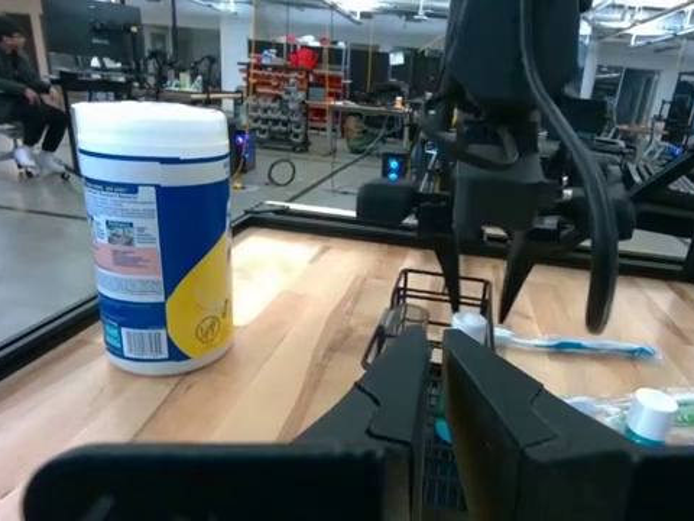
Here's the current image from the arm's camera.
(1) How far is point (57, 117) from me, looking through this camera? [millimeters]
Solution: about 3939mm
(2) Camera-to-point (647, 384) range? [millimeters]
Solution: about 424mm
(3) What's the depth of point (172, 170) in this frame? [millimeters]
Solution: about 356mm
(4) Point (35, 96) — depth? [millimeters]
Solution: about 3782mm
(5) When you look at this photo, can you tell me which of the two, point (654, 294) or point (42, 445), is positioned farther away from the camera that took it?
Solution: point (654, 294)
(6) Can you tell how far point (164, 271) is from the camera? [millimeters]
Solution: about 380mm
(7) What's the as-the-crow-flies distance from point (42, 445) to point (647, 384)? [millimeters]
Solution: about 503mm
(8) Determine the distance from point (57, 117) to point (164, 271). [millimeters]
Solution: about 4312mm
